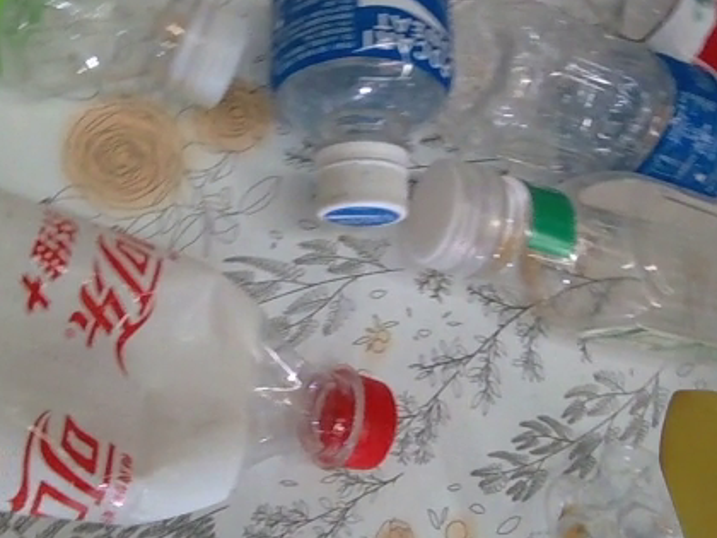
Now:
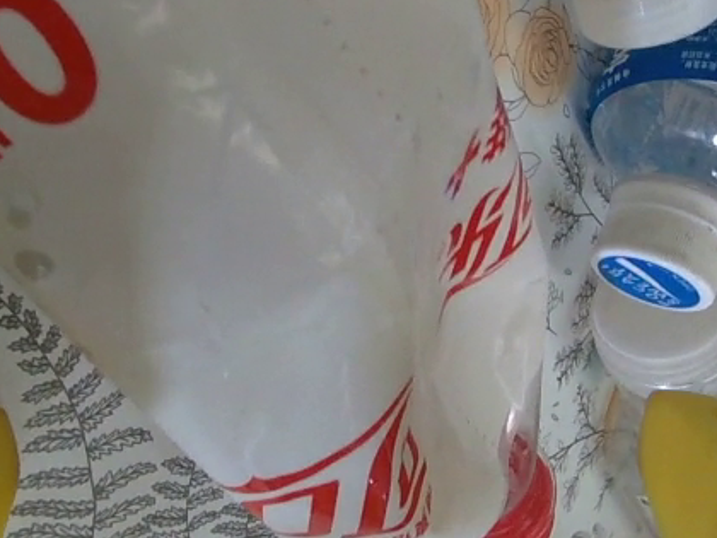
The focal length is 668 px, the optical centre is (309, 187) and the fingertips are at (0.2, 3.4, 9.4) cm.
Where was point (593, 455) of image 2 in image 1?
[538, 325]
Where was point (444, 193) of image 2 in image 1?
[30, 314]
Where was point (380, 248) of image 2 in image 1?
out of view
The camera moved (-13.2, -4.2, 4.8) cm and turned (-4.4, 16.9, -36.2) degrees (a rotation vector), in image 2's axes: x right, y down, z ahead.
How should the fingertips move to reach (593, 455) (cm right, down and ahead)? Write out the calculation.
Same point in image 1: (538, 325)
Lens distortion: small
Corrected for the turn = (538, 325) rotated by (4.4, -16.9, 36.2) degrees = (241, 315)
Parallax in x = 241 - 593 = -352 px
Pixels from centre = 241 - 309 = -68 px
Depth = (focal length * move right - pixels from centre * move ahead) / parallax = (668 * (-13.2) - (-68) * 4.8) / (-352) = (-8817.6 - (-326.4)) / (-352) = -8491.2 / (-352) = 24.1 cm
Right of the camera ≈ 10.4 cm
Down from the camera ≈ 9.8 cm
From the fingertips = (right, down, depth) - fingertips = (10.4, 9.8, 24.1) - (0.2, 3.4, 9.4) = (10.2, 6.4, 14.7) cm
Between the fingers? no
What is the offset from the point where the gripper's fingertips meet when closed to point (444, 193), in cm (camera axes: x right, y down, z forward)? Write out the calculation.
Same point in image 1: (30, 314)
Lens distortion: small
Corrected for the turn = (30, 314) rotated by (4.4, -16.9, 36.2) degrees = (-240, -11)
Parallax in x = -240 - 444 = -684 px
Pixels from centre = -240 - 309 = -549 px
Depth = (focal length * move right - pixels from centre * move ahead) / parallax = (668 * (-13.2) - (-549) * 4.8) / (-684) = (-8817.6 - (-2635.2)) / (-684) = -6182.4 / (-684) = 9.0 cm
Right of the camera = (x - centre x) * depth / focal length = (444 - 309) * 9.0 / 668 = 1.8 cm
Down from the camera = (y - centre y) * depth / focal length = (193 - 187) * 9.0 / 668 = 0.1 cm
From the fingertips = (right, down, depth) - fingertips = (1.8, 0.1, 9.0) - (0.2, 3.4, 9.4) = (1.6, -3.3, -0.4) cm
Between the fingers? no
